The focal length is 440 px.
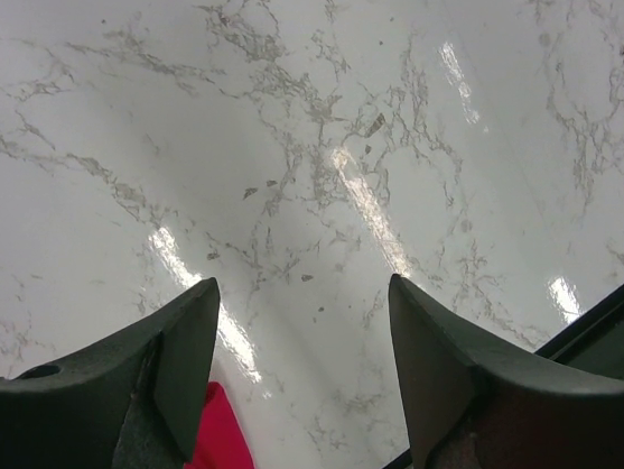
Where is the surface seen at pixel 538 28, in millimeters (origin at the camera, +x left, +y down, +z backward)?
(-217, -198, -419)

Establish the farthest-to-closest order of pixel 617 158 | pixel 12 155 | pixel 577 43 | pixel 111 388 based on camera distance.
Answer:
pixel 617 158, pixel 577 43, pixel 12 155, pixel 111 388

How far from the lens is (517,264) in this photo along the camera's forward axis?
452 mm

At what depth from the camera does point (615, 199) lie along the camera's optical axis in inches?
18.60

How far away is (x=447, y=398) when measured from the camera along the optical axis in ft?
0.30

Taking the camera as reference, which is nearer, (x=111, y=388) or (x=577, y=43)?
(x=111, y=388)

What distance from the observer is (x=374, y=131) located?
394 millimetres

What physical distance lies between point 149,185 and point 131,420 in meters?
0.30

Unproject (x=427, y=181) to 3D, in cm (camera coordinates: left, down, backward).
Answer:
(-10.8, -5.0, -41.3)

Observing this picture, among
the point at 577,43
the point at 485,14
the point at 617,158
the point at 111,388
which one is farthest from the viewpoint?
the point at 617,158

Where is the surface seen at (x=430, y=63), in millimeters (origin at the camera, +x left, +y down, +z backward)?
(-108, -155, -397)

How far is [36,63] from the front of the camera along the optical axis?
321 mm

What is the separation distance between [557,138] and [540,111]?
34mm

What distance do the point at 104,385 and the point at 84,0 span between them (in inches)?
13.84

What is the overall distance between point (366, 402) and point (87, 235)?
11.71 inches

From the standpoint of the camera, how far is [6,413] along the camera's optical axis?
4.6cm

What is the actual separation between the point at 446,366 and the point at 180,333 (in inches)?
2.41

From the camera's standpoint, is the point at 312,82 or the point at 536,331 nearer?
the point at 312,82

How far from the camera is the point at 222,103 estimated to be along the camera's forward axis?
1.175 ft

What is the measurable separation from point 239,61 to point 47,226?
201 millimetres

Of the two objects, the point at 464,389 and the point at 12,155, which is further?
the point at 12,155

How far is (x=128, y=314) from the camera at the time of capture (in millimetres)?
363

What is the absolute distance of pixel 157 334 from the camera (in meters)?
0.09
